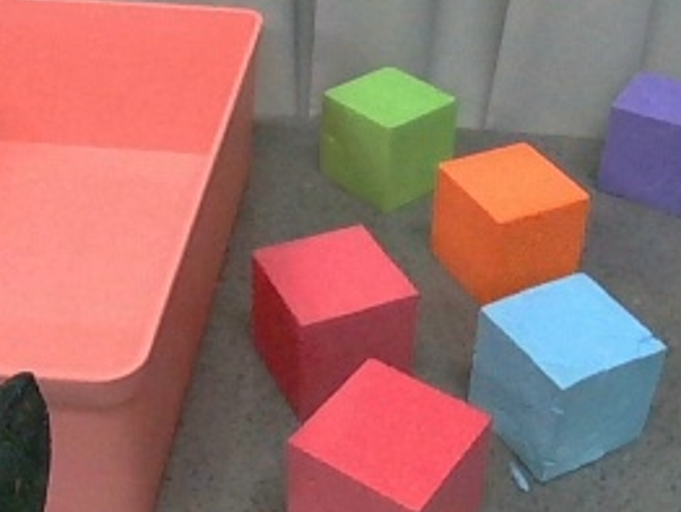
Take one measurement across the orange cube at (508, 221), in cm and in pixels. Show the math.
Actual span ≈ 9.0 cm
Edge pixels: (433, 240), (589, 201)
Span in the image = √((589 - 433)² + (240 - 201)²) = 161 px
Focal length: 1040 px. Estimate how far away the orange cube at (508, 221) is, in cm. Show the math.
Depth = focal length · actual span / span in the image = 1040 · 9.0 / 161 = 58.1 cm
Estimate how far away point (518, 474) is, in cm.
46.7
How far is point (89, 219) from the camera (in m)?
0.615
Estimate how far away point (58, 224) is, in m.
0.608
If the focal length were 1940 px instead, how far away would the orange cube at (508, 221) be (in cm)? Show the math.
Depth = focal length · actual span / span in the image = 1940 · 9.0 / 161 = 108.4 cm
